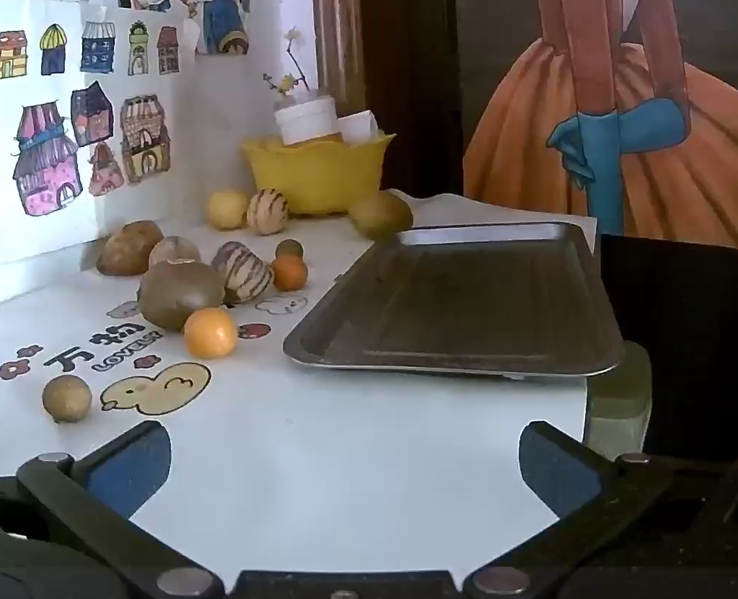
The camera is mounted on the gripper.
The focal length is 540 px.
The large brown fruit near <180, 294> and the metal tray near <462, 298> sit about eight inches from each other.
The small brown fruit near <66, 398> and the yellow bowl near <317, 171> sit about eighteen inches from each other.
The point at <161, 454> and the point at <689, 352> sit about forty-one inches from each other.
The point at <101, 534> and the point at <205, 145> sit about twenty-seven inches from each other.
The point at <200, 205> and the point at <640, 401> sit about twenty-eight inches from each other.
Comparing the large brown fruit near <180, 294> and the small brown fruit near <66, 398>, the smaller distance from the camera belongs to the small brown fruit.
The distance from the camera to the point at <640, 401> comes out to twenty-nine inches.
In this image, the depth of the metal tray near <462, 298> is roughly sixteen inches.
